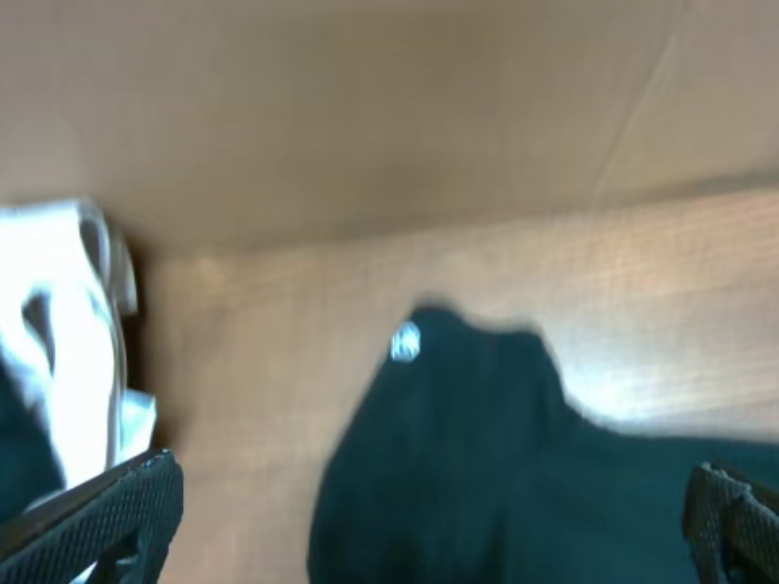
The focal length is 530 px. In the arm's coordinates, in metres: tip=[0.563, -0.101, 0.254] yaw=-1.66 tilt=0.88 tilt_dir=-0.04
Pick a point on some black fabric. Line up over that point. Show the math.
Black fabric: at (484, 489)
Where the gripper would land: (453, 515)
Offset right in the picture ≈ 0.021 m
Offset up in the picture ≈ 0.016 m
Picture right, in the arm's axes = (cos(yaw), sin(yaw)) = (cos(-1.66), sin(-1.66)) = (-0.089, -0.996)
Picture up, in the arm's axes = (-sin(yaw), cos(yaw)) = (0.996, -0.089)
Move = offset right * picture right + offset up * picture up = 0.021 * (-0.089, -0.996) + 0.016 * (0.996, -0.089) = (0.014, -0.022) m
New position = tip + move = (0.563, -0.101) + (0.014, -0.022) = (0.577, -0.123) m
Distance to move = sqrt(0.014^2 + (-0.022)^2) = 0.026 m
Lined up already (within 0.02 m)? 0.026 >= 0.02, so no
